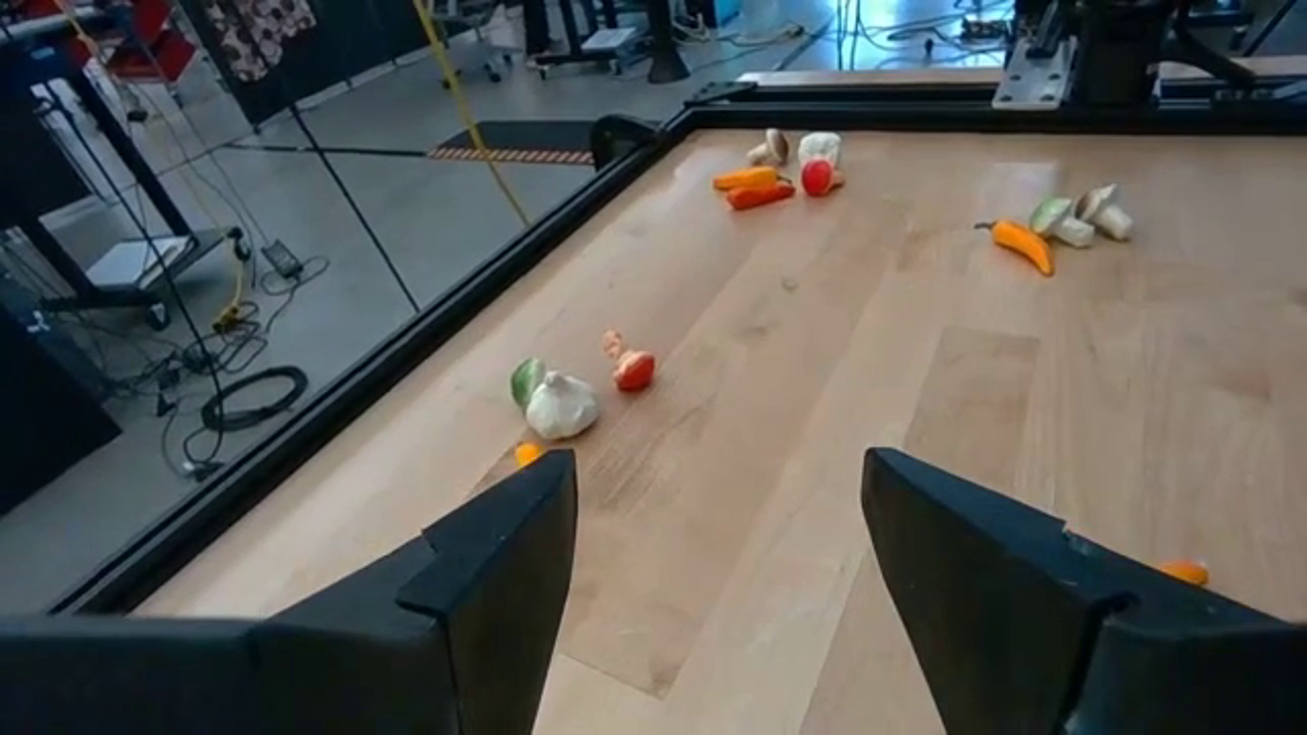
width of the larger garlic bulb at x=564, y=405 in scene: 3.4 centimeters
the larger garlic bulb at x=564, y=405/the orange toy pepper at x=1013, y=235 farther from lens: The orange toy pepper
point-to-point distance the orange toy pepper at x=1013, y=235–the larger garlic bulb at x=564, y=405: 29.5 centimeters
